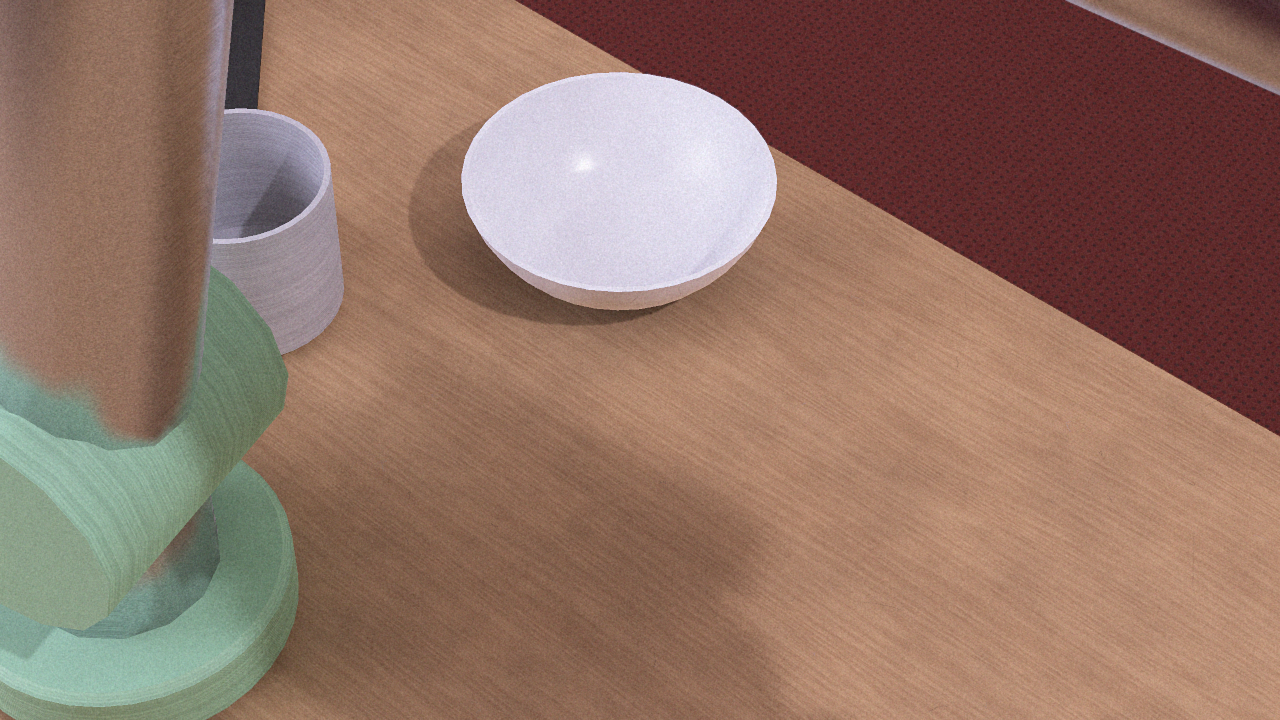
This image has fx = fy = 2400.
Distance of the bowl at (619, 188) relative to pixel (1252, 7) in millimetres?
684 mm
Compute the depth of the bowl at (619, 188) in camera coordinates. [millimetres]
1201 mm
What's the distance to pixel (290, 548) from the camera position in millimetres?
1015 mm
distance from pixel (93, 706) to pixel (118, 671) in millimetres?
17 mm
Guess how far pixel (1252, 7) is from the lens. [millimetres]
534 mm
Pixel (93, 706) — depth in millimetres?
962 mm
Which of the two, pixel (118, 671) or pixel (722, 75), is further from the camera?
pixel (722, 75)
